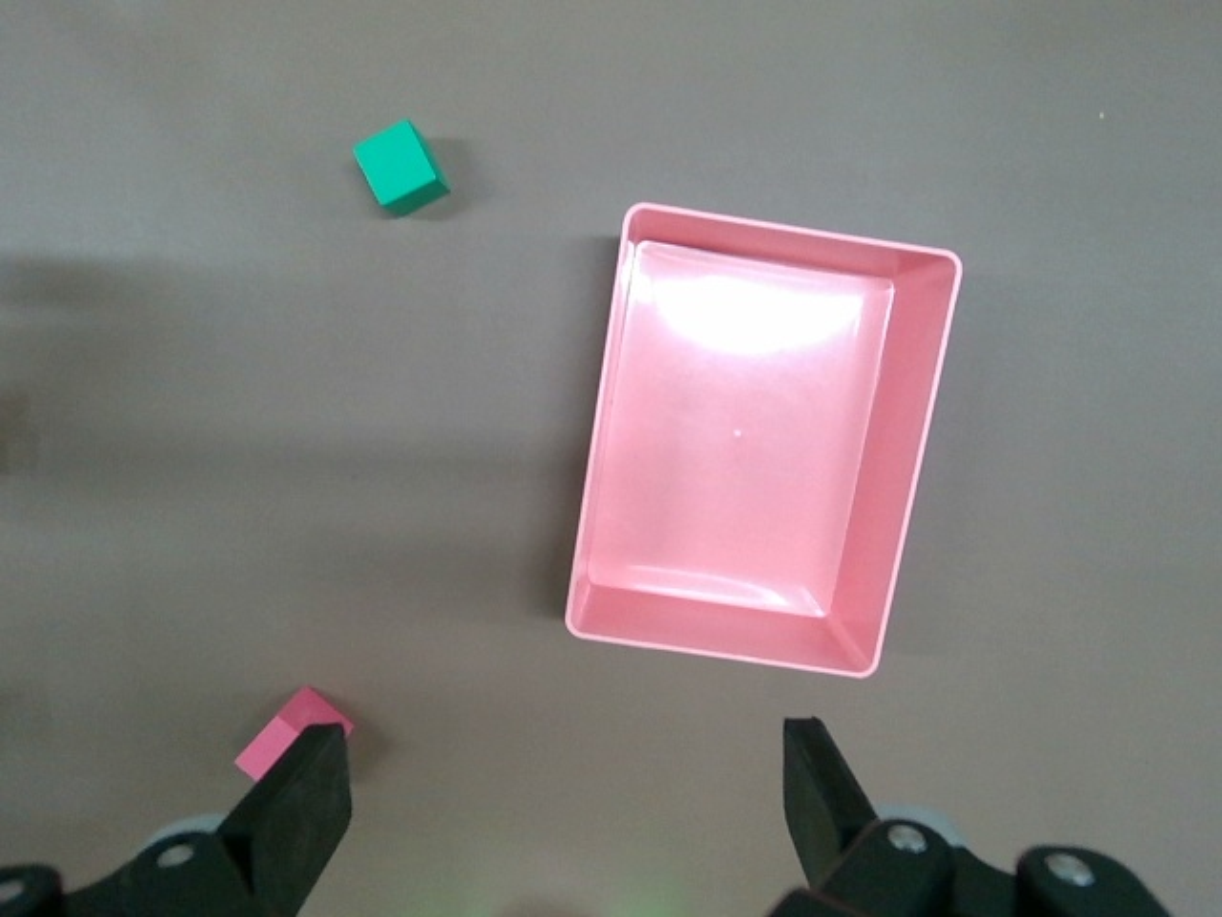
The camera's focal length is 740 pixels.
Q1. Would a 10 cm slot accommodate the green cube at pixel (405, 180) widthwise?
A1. Yes.

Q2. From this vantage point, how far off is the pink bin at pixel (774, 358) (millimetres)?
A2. I'd say 631 mm.

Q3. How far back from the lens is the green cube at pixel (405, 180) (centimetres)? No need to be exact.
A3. 57 cm, roughly.

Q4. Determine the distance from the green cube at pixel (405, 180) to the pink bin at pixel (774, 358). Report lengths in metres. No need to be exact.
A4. Roughly 0.33 m.

